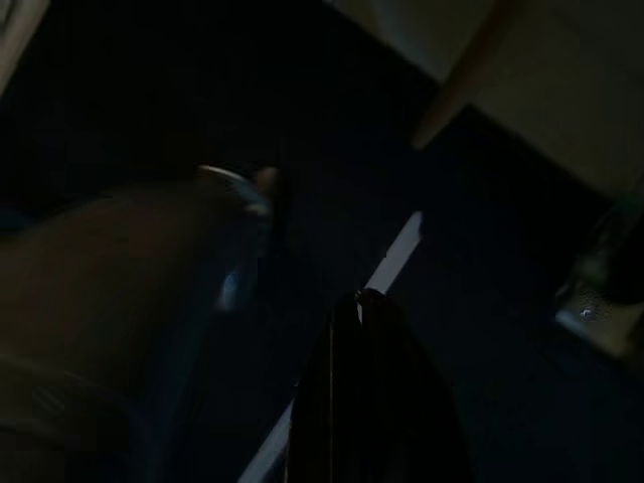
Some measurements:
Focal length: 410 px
| pixel (580, 322) vs pixel (429, 128) farther | Pixel (580, 322). |
| distance camera to pixel (593, 248) | 619 millimetres. |
| sensor-to-pixel (603, 239) distance | 618 millimetres. |
| measured depth of pixel (375, 283) | 661 millimetres. |
| pixel (414, 149) depth value | 630 millimetres. |
| 3D distance between pixel (575, 302) and pixel (593, 248) | 88 millimetres. |
| estimated depth of pixel (575, 302) | 622 millimetres. |
